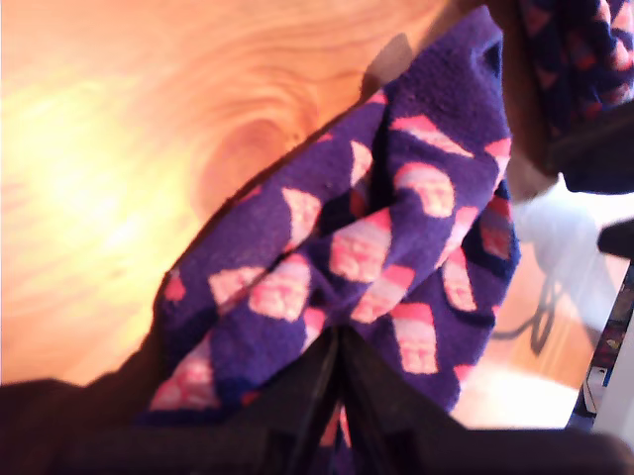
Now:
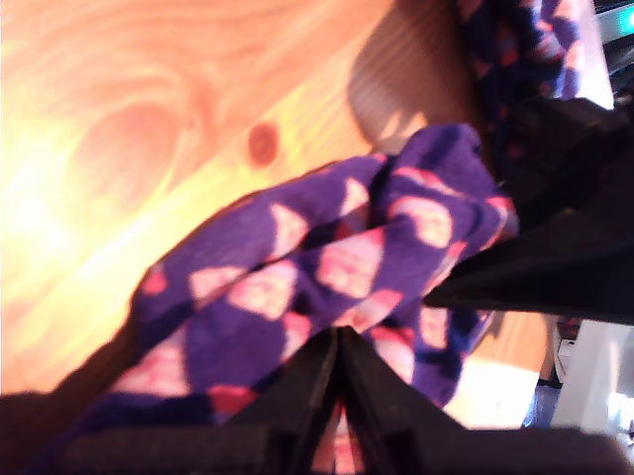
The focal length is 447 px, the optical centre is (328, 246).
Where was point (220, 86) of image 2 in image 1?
[320, 105]
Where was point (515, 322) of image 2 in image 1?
[561, 334]
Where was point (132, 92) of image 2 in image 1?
[254, 109]
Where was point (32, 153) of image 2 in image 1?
[179, 157]
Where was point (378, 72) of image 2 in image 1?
hidden
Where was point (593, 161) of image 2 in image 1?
out of view
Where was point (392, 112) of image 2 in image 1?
hidden
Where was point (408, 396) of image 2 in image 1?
on the gripper
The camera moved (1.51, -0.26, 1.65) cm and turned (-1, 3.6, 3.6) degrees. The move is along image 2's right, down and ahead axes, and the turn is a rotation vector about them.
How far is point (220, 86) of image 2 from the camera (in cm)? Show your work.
In image 1: (320, 105)
Lens distortion: small
Without the rotation = (320, 105) rotated by (1, -3.6, -3.6) degrees = (283, 98)
Parallax in x = 283 − 220 = 63 px
Pixels from centre = 283 − 328 = -45 px
Depth = (focal length × move right − pixels from centre × move ahead) / parallax = (447 × 1.51 − (-45) × 1.65) / 63 = (674.97 − (-74.25)) / 63 = 749.22 / 63 = 11.9 cm
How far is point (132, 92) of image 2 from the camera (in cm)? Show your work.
In image 1: (254, 109)
Lens distortion: small
Without the rotation = (254, 109) rotated by (1, -3.6, -3.6) degrees = (215, 104)
Parallax in x = 215 − 132 = 83 px
Pixels from centre = 215 − 328 = -113 px
Depth = (focal length × move right − pixels from centre × move ahead) / parallax = (447 × 1.51 − (-113) × 1.65) / 83 = (674.97 − (-186.45)) / 83 = 861.42 / 83 = 10.4 cm
